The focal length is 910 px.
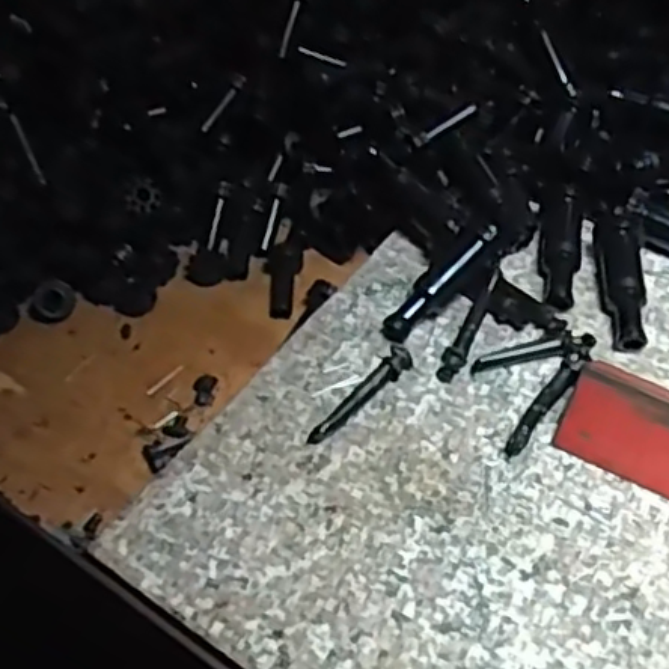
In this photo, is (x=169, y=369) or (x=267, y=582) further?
(x=169, y=369)

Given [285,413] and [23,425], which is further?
[23,425]

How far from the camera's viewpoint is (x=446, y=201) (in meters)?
0.450

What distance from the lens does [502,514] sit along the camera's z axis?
0.354 meters

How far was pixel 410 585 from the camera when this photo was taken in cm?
33.9

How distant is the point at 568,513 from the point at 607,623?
0.149 feet

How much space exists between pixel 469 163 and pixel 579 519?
0.631 feet

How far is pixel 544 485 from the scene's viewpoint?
1.185ft

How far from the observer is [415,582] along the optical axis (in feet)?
1.115

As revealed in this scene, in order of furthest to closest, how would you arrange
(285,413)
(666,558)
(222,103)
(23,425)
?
1. (222,103)
2. (23,425)
3. (285,413)
4. (666,558)

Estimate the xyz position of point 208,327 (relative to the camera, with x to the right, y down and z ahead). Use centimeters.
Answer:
(-6.2, -0.3, 45.6)

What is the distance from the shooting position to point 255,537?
0.356 meters

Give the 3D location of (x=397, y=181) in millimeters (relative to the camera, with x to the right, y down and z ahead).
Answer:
(30, -74, 437)

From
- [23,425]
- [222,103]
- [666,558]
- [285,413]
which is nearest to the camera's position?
[666,558]

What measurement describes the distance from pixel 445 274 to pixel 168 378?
141 millimetres

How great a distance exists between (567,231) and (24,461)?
27.2 centimetres

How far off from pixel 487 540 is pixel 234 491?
0.102m

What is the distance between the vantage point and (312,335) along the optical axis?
1.382 ft

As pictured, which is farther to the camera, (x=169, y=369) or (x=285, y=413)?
(x=169, y=369)

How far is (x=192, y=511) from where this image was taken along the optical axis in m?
0.367

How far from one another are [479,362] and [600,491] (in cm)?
7.8

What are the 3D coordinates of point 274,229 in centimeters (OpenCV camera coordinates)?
(-3.1, -5.6, 49.2)

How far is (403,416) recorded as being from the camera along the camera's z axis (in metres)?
0.387
